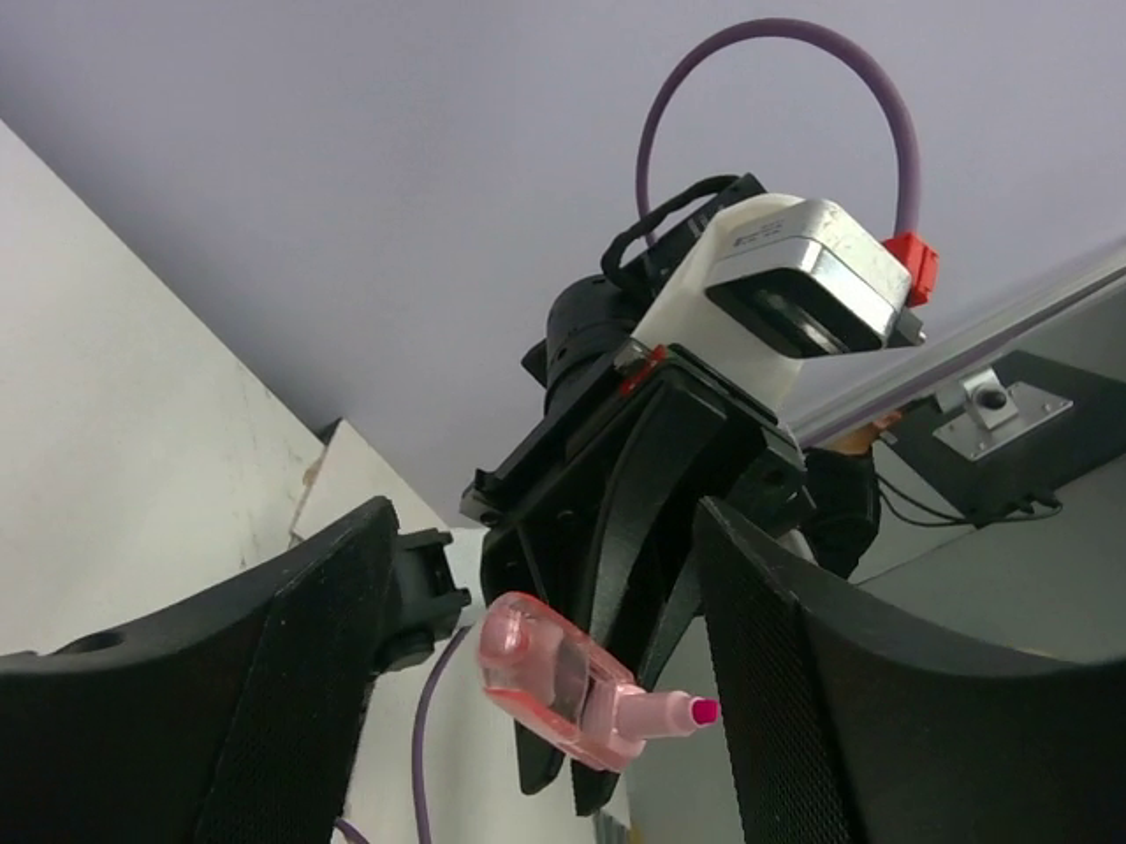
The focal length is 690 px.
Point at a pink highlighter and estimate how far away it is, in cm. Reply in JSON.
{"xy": [592, 693], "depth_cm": 18.0}
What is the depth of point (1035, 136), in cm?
63.2
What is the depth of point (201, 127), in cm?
60.7
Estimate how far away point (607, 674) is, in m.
0.182
